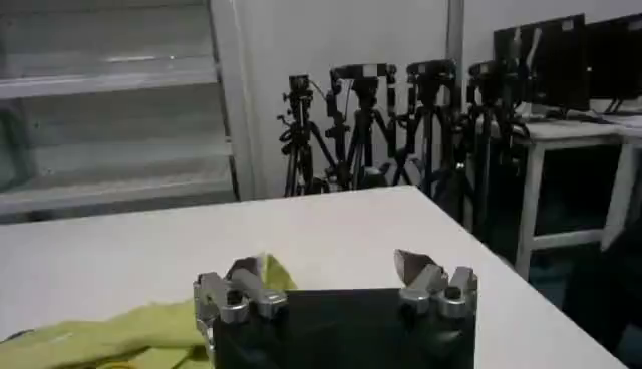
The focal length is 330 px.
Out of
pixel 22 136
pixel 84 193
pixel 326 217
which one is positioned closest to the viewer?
pixel 326 217

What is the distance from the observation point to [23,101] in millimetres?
1354

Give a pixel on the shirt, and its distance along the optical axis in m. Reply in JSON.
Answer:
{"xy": [130, 327], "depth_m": 0.376}

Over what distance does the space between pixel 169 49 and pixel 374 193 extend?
119.2 centimetres

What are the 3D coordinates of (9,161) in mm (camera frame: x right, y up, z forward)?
(-1285, 118, 1340)

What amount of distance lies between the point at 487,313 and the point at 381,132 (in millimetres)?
1145

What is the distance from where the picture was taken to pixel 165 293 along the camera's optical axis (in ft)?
1.456

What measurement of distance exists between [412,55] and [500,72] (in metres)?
0.556

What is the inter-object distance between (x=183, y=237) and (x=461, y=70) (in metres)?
1.674

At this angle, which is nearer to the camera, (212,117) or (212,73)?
(212,73)

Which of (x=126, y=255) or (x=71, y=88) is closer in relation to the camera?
(x=126, y=255)

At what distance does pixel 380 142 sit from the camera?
1464 mm

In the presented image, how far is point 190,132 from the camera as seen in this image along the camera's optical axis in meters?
1.467

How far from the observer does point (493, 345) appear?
322 mm

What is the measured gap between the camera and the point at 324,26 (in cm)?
161.9

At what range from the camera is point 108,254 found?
559 millimetres

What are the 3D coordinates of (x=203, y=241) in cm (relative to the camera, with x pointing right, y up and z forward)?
(-21.4, -8.8, 58.1)

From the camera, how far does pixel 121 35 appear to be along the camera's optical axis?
137.1cm
